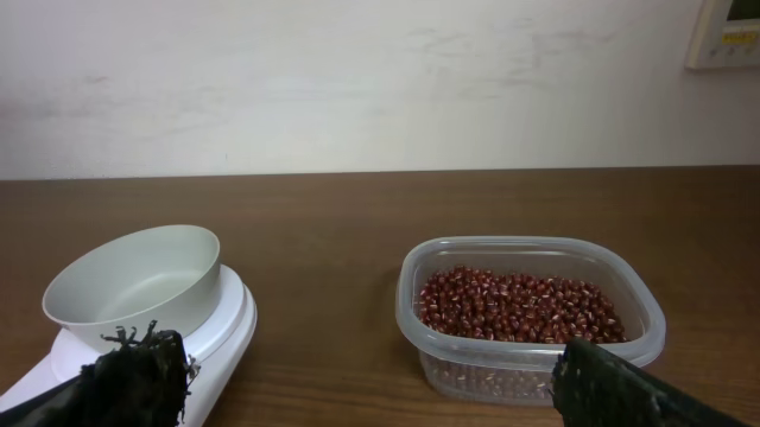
**how far sideways is the bowl located at [144, 279] from the tool tip**
20.6 cm to the left

**Are my finger tips less than 46 cm off from the scale located at [215, 344]? Yes or no?**
yes

**What forward distance along the gripper's axis separates the fingertips from the bowl located at [144, 279]?**
around 20.9 cm

